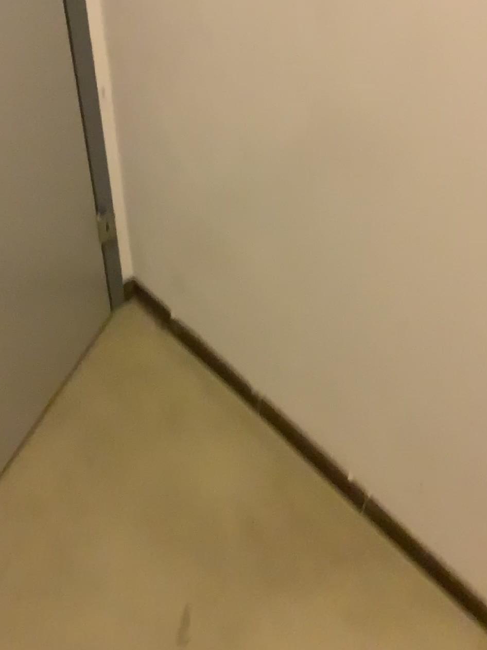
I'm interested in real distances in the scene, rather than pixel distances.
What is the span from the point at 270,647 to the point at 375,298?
22.2 inches

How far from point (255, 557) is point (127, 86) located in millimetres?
767

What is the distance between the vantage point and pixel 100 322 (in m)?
1.63

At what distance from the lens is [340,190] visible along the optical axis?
100cm

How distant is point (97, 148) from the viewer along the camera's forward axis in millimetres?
1371

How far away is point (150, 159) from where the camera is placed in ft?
4.33

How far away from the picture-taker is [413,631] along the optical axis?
1280mm

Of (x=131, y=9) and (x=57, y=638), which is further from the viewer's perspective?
(x=57, y=638)

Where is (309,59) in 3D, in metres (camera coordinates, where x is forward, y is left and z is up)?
(0.91, -0.07, 0.30)

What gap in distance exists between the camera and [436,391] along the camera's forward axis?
108cm

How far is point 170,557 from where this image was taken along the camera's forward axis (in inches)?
53.0

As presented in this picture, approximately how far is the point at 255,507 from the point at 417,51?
0.85 metres

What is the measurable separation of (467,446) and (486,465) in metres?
0.03

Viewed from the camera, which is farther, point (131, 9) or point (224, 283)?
point (224, 283)

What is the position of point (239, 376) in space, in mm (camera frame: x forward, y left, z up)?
(1497, 7, -91)

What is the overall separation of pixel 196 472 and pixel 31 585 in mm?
317

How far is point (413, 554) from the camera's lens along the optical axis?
1.33 meters

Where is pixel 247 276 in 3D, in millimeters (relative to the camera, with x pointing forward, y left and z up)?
(1292, -6, 77)

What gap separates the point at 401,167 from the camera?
894mm

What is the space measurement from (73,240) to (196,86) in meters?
0.43
